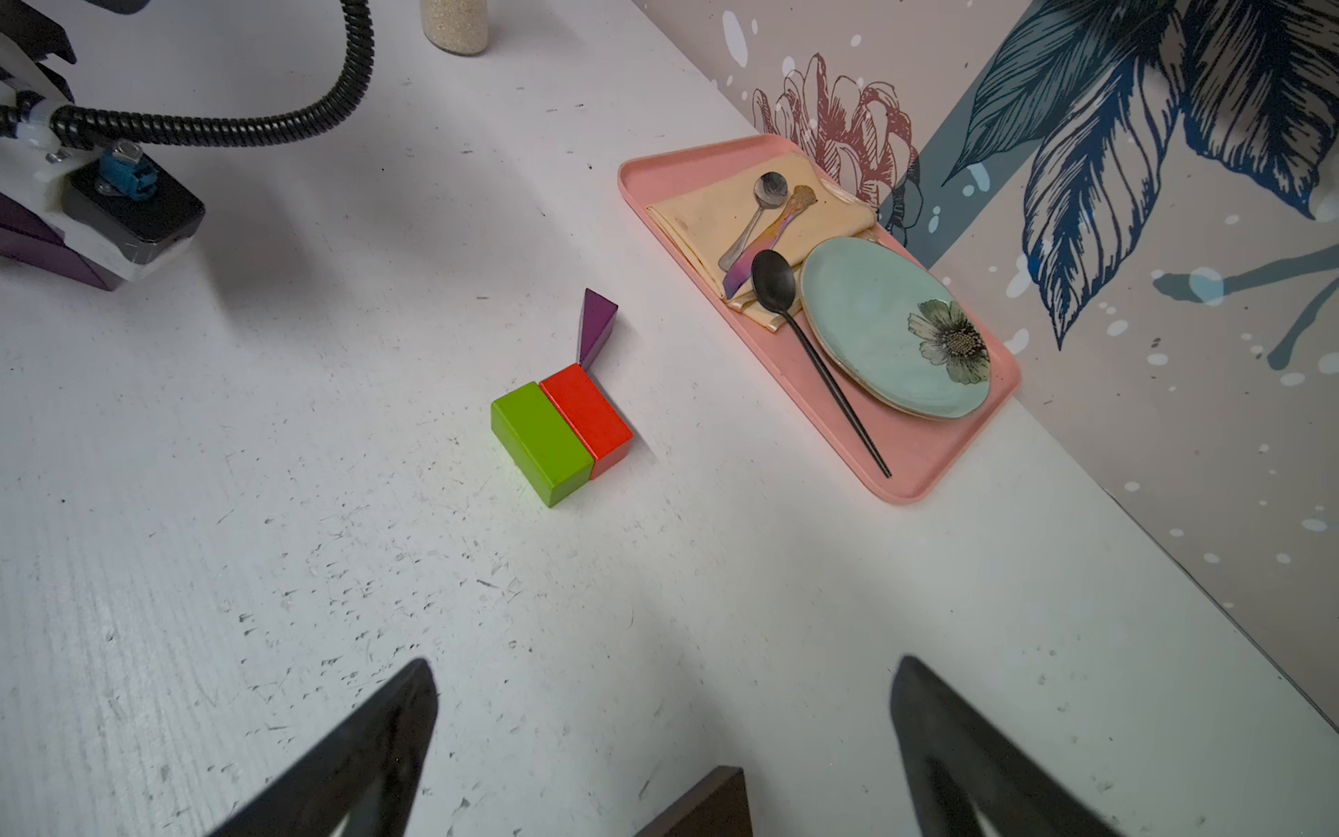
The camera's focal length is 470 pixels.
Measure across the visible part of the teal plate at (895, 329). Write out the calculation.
Physical size ≈ 19.5 cm
Opposite edges: (808, 256), (982, 403)
Apparent size = √((982 − 808)² + (403 − 256)²) = 228 px
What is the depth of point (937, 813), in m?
0.082
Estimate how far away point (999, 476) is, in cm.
40.7
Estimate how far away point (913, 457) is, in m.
0.381
